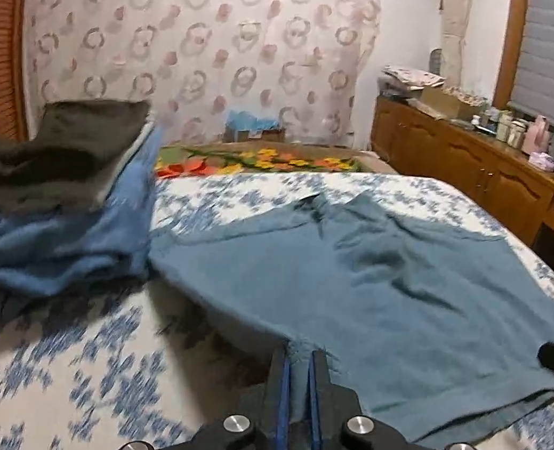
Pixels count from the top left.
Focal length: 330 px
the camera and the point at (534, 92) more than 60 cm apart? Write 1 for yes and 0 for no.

1

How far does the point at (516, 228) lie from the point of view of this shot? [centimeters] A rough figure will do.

Approximately 121 cm.

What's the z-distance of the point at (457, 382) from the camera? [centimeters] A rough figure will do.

It's about 19 cm away.

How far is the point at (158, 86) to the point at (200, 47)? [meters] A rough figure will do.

About 0.35 m apart.

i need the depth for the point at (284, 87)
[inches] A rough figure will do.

It's about 80 in away.

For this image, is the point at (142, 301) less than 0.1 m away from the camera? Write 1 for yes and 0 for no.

0

